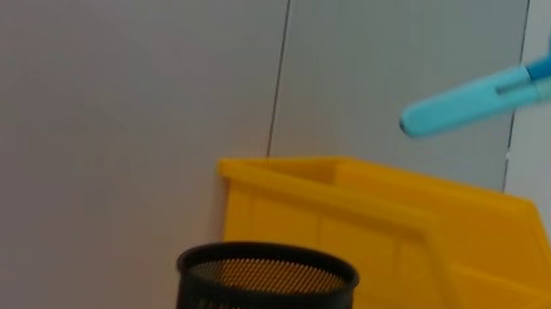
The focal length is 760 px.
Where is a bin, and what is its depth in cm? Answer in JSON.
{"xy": [482, 254], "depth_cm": 54.8}
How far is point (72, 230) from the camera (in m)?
0.451
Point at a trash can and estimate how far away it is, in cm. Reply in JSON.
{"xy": [251, 298], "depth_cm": 30.6}
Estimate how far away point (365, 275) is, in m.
0.460
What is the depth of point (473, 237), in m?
0.552
